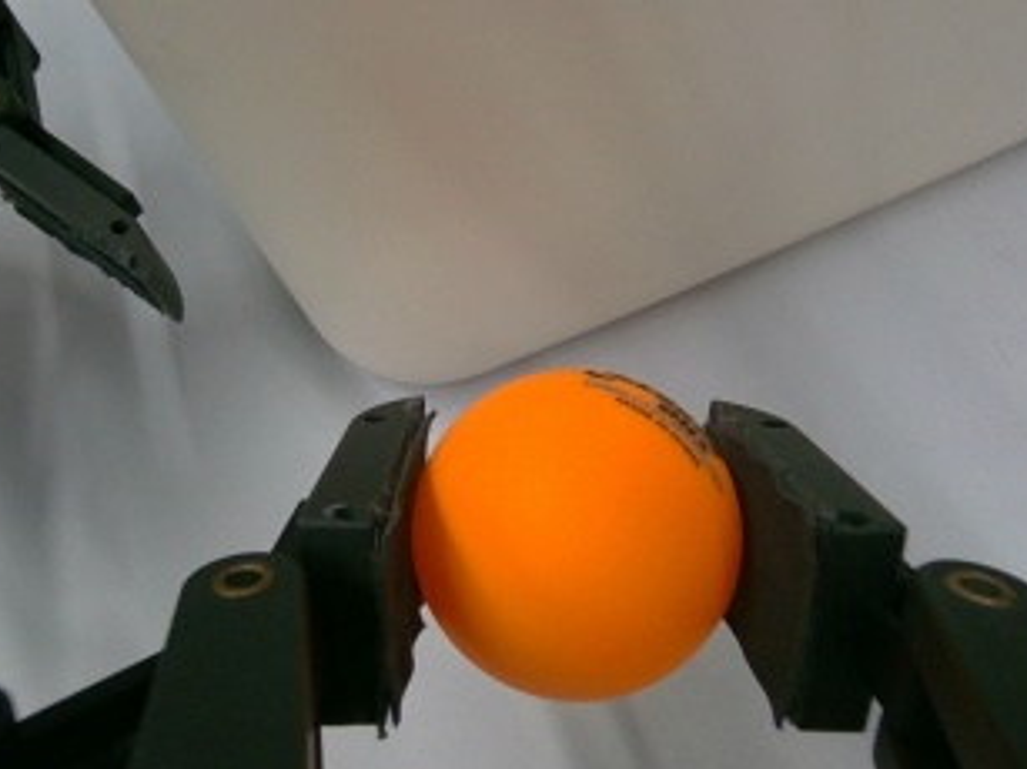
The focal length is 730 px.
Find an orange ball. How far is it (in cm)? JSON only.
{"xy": [577, 533], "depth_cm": 6.5}
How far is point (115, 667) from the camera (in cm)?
16.6
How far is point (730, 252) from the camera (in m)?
0.175
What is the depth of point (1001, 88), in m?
0.163
